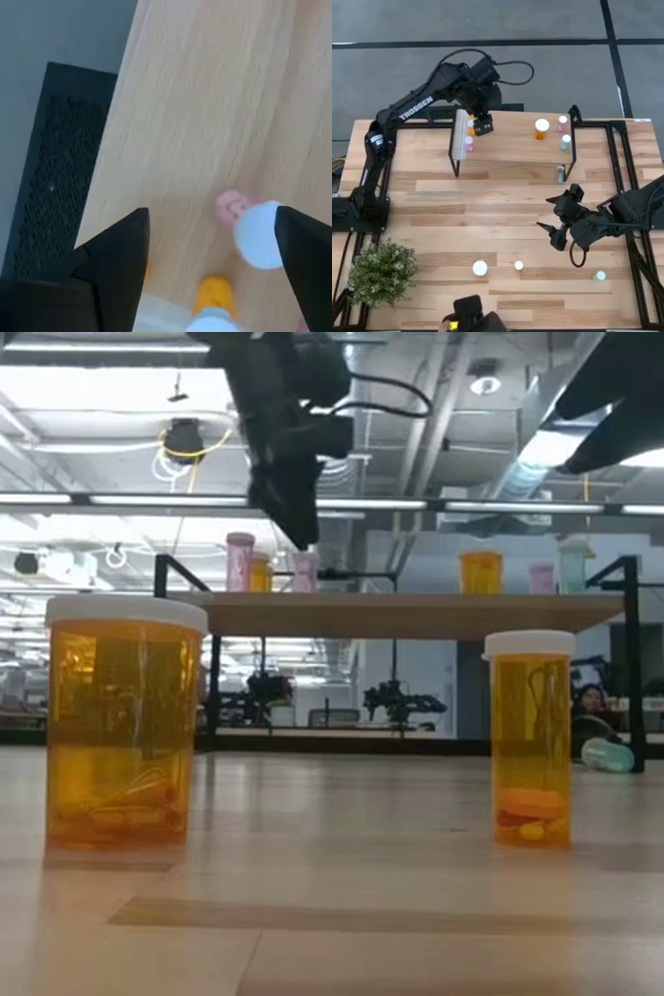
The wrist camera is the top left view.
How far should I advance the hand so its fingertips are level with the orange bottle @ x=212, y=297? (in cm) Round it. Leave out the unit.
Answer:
3
